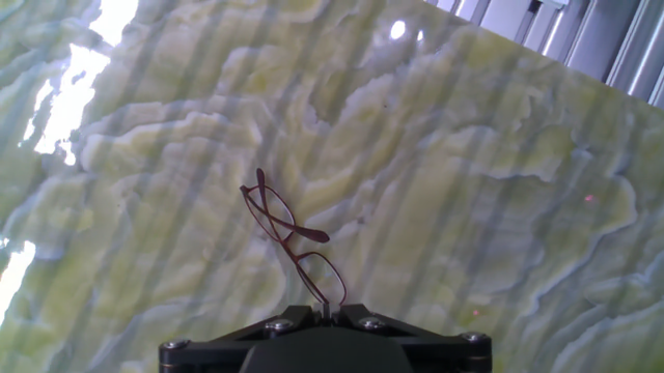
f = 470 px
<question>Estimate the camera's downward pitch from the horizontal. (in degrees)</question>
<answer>89 degrees</answer>
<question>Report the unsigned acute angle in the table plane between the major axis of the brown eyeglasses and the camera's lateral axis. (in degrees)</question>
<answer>53 degrees</answer>
